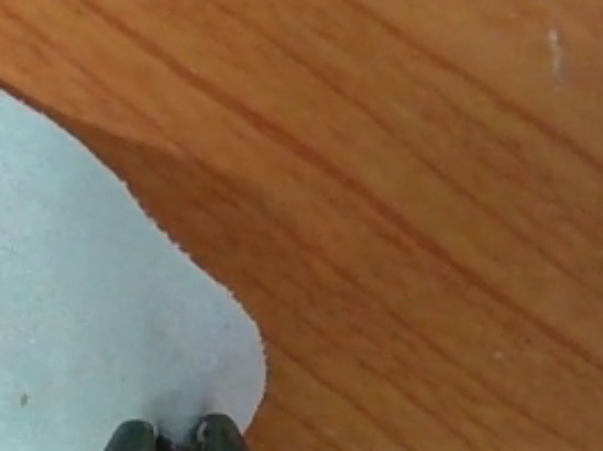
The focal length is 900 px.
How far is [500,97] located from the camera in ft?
0.35

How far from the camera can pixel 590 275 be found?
109 millimetres

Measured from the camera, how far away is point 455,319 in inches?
4.29

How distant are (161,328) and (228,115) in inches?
1.04

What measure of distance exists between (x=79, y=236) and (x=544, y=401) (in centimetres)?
5.7

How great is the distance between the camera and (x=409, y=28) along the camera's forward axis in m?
0.10

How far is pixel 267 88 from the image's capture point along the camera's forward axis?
0.10 metres

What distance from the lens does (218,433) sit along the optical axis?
8.8 cm

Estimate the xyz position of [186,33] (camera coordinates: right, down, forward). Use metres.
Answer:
(-0.013, -0.022, 0.102)

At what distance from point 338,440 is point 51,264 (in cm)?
4.0

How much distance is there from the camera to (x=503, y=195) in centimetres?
10.7

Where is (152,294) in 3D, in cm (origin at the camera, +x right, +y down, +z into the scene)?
(-1.8, 0.8, 10.6)

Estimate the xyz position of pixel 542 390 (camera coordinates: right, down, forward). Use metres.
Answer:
(0.027, 0.019, 0.111)

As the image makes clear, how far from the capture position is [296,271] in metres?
0.11

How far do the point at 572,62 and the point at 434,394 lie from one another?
0.04 metres

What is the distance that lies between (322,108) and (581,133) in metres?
0.03

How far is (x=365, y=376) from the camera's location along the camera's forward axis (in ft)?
0.36

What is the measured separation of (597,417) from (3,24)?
0.272 feet
